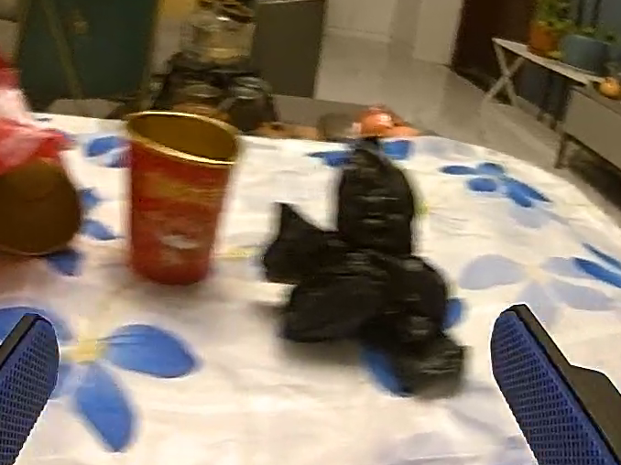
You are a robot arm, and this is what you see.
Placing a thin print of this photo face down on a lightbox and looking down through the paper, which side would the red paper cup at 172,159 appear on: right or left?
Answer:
right
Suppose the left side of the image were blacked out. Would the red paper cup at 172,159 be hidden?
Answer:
yes
